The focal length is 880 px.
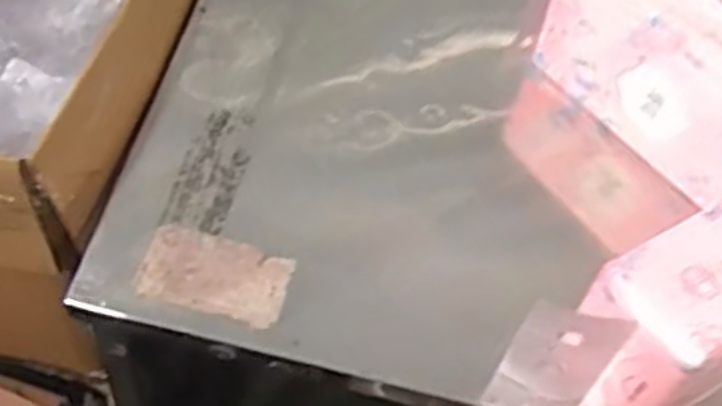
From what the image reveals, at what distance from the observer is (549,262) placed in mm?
808

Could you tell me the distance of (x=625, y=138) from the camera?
2.952ft

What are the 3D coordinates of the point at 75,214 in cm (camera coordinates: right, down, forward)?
(-26.2, 1.1, 78.3)

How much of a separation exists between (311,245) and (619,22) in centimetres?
34.9

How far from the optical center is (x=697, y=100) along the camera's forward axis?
80.4cm

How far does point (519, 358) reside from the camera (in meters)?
0.715

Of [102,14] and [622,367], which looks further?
[102,14]

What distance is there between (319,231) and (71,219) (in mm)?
228

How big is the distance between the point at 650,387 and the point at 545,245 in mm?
184

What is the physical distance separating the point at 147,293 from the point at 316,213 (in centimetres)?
17.3

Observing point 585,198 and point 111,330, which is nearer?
point 111,330

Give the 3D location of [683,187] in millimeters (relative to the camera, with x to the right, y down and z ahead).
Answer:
(293, -16, 856)

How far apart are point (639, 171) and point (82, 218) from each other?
1.770 feet

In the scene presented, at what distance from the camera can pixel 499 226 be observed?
826 millimetres

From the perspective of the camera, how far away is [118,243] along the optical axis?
2.533ft

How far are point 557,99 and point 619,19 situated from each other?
0.149 m

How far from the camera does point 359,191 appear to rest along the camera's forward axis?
83.1cm

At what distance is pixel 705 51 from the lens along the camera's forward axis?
31.76 inches

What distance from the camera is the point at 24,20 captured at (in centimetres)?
102.2

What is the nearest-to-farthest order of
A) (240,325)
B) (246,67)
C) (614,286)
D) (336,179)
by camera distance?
(614,286), (240,325), (336,179), (246,67)

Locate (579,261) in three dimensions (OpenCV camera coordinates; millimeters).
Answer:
(187, 49, 803)

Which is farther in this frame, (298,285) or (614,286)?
(298,285)

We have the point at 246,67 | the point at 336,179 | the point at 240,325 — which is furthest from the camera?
the point at 246,67
